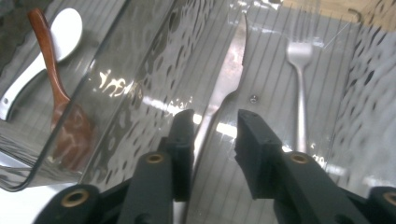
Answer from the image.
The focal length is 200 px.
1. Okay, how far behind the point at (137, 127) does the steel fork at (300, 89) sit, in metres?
0.039
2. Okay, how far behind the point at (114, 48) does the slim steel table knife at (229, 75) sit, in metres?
0.052
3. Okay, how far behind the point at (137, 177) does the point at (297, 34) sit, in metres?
0.144
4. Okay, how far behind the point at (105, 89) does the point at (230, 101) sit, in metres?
0.043
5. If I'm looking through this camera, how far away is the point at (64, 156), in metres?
0.135
